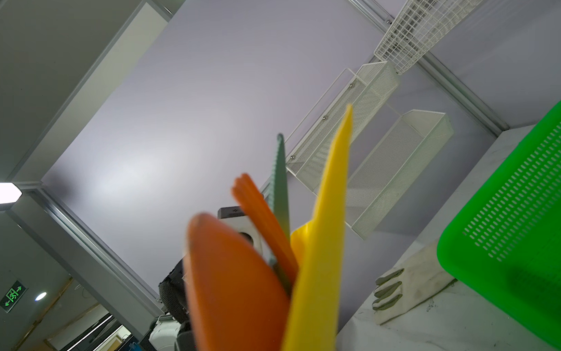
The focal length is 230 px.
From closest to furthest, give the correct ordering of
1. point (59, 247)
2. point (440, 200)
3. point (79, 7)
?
point (440, 200) < point (59, 247) < point (79, 7)

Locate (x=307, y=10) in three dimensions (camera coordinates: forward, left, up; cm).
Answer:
(67.2, -8.0, 45.3)

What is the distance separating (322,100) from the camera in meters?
0.667

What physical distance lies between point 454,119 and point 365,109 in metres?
0.308

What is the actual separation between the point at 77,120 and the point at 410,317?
122.1 cm

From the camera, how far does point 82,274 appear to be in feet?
2.775

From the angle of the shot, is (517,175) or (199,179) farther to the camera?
(199,179)

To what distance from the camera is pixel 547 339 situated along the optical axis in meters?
0.208

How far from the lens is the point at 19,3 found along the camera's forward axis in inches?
48.16

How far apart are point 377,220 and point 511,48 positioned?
448 mm

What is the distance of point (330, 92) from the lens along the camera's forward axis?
666 millimetres

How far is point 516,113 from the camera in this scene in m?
0.583

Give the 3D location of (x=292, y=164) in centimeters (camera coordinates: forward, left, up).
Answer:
(64.1, -3.2, 3.0)

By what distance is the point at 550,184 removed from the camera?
14.17 inches

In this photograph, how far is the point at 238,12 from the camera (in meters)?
0.682

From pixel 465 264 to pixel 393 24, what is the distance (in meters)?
0.424

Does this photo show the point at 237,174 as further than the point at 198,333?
Yes
